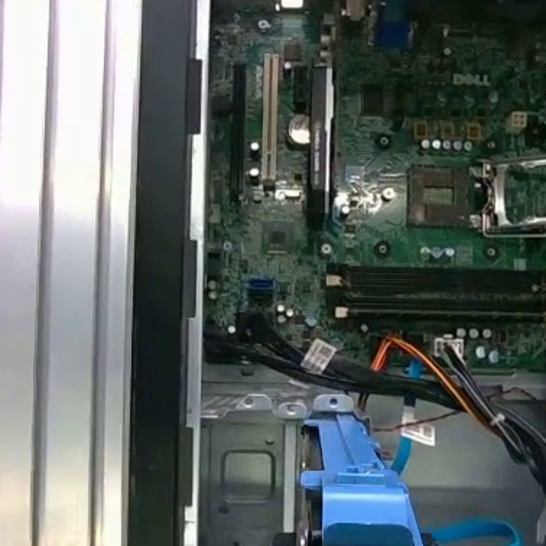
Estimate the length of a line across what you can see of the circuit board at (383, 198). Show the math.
Real size ≈ 21.7 cm
Edge pixels: (375, 347), (393, 27)
Size in pixels = √((393 - 375)² + (347 - 27)²) = 321 px
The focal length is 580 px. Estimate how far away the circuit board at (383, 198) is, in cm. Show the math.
Depth = focal length × real size / size in pixels = 580 × 21.7 / 321 = 39.2 cm
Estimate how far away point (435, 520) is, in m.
0.405
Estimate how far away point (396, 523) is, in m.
0.115
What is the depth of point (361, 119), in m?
0.395
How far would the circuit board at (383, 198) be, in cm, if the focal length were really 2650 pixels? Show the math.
Depth = focal length × real size / size in pixels = 2650 × 21.7 / 321 = 179.1 cm
